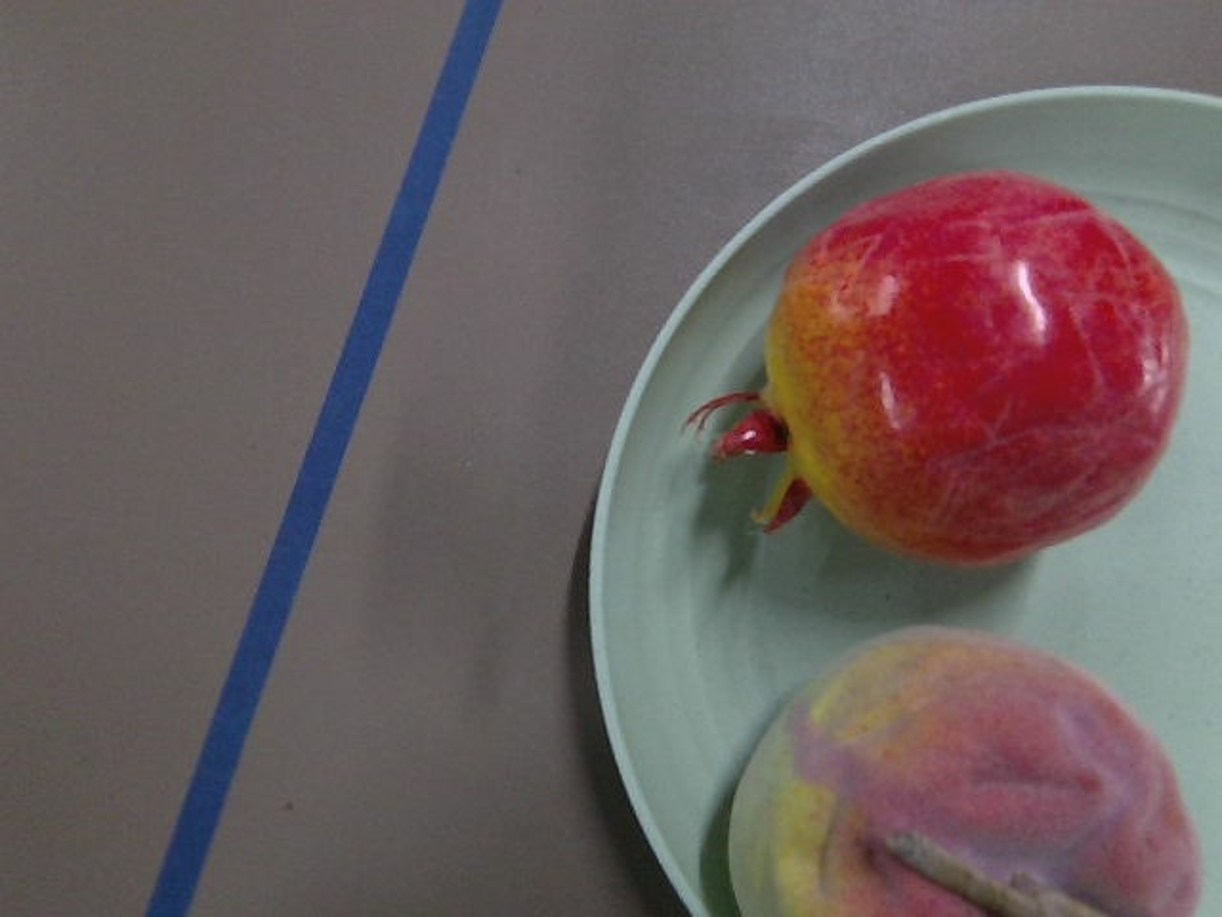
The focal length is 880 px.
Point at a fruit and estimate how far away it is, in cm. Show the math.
Location: (978, 348)
Edge pixels: (787, 273), (1130, 498)
Apparent size = sqrt((1130 - 787)^2 + (498 - 273)^2) = 410 px
True size ≈ 7.7 cm
Depth = focal length * true size / apparent size = 880 * 7.7 / 410 = 16.5 cm
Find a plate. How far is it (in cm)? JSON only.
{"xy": [715, 616], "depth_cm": 21.1}
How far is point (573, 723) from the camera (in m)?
0.22
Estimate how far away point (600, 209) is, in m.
0.24
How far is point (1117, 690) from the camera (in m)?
0.21
